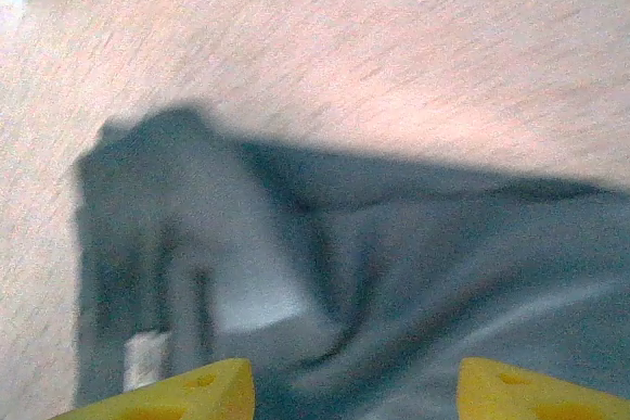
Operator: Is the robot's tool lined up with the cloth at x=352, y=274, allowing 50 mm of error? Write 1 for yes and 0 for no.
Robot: 1
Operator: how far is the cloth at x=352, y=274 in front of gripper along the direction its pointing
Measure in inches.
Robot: 4
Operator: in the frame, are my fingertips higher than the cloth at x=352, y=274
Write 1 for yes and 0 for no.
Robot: 0
